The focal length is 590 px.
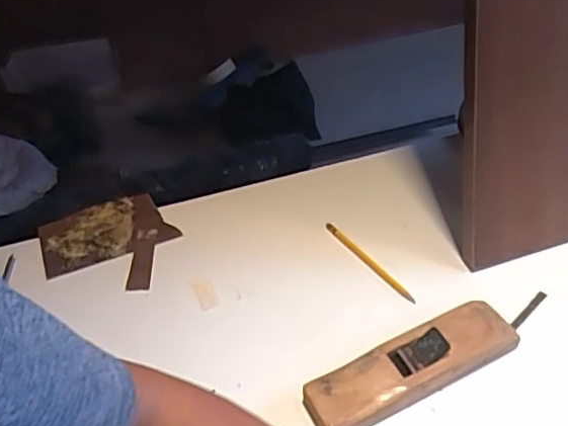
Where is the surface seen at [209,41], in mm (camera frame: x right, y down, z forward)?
(-153, -349, 1195)

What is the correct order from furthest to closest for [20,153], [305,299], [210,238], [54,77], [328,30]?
1. [328,30]
2. [54,77]
3. [20,153]
4. [210,238]
5. [305,299]

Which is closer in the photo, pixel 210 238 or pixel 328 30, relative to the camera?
pixel 210 238

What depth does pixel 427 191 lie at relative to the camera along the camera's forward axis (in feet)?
2.770

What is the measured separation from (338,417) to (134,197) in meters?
0.431

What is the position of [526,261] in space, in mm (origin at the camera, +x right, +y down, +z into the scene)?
(304, 61, 758)

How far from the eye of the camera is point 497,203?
2.754 feet

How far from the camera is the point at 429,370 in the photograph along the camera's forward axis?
2.015 feet

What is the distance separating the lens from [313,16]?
1195 millimetres

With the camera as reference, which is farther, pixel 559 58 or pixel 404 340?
pixel 559 58

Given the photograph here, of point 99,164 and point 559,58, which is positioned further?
point 99,164

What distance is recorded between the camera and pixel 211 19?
1.115 metres

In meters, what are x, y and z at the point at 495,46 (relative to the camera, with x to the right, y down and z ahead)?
(0.284, -0.225, 0.805)

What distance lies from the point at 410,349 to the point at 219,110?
663 mm

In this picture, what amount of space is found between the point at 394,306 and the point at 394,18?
2.449ft

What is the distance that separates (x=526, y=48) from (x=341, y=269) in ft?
1.248

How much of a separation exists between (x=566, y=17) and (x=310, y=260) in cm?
44.7

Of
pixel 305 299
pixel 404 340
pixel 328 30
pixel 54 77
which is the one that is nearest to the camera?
pixel 404 340

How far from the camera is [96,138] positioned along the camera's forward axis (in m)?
1.102

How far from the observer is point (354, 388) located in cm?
60.2

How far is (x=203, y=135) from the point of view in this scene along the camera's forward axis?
111.2cm

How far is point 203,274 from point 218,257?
36mm

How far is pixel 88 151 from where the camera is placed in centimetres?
106.8
